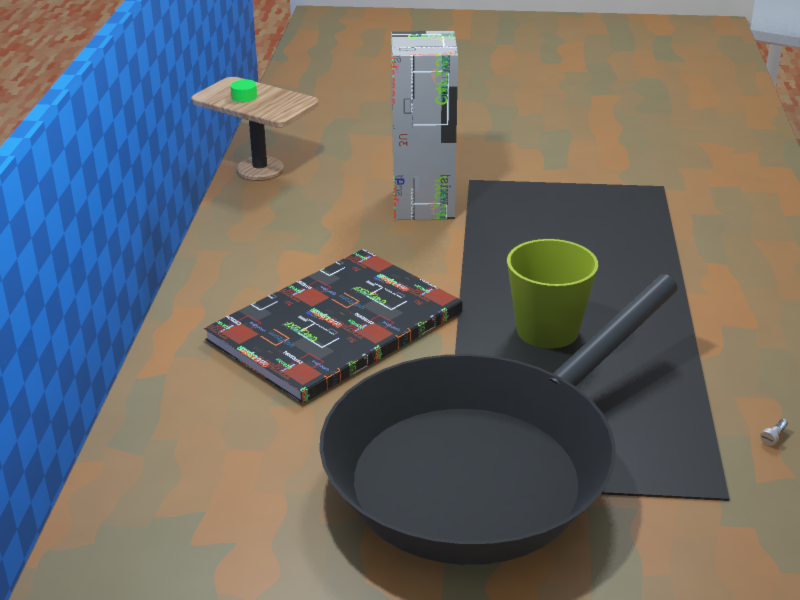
the book at (332, 324) camera distance:
1.19 metres
depth difference (the surface at (269, 83) farther than the cup at (545, 303)):
0.60 metres
closer: the pan at (477, 447) or the cap at (243, 90):
The pan
depth of the surface at (45, 137):
1.15 metres
3D distance between the surface at (763, 74) and the cup at (545, 303):
0.80 metres
farther target (the surface at (326, 162), the surface at (479, 298)):
The surface at (326, 162)
